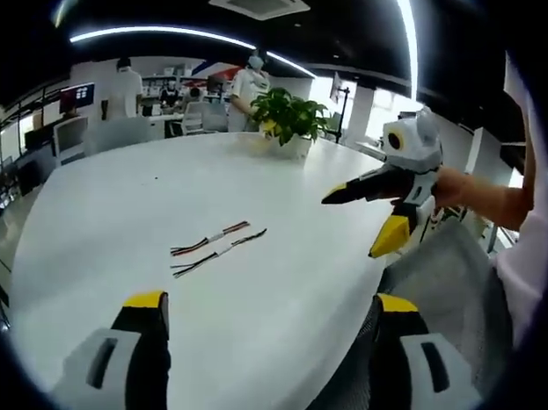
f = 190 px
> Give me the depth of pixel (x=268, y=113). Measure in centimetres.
~72.2cm
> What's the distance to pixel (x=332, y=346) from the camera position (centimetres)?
~16.5cm
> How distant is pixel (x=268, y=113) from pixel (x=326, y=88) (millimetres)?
~5613mm
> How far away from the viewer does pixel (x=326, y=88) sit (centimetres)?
~489.2cm
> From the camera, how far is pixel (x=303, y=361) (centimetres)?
~14.7cm
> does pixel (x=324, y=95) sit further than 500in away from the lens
no
